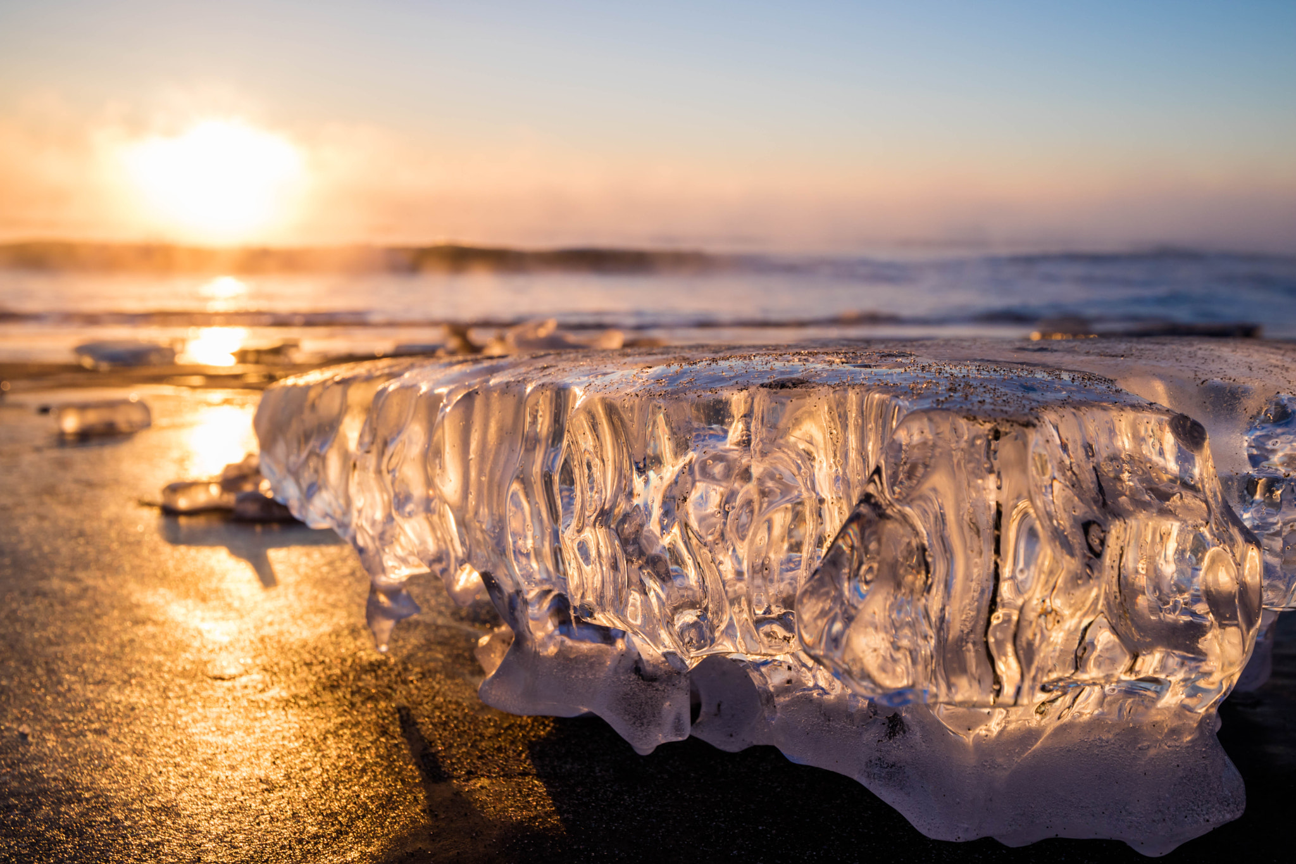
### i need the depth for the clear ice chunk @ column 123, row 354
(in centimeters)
289.8

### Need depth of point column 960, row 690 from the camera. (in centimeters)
95.9

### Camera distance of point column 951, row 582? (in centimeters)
96.0

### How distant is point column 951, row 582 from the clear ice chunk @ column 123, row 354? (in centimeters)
241.1

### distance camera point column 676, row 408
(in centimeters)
102.7

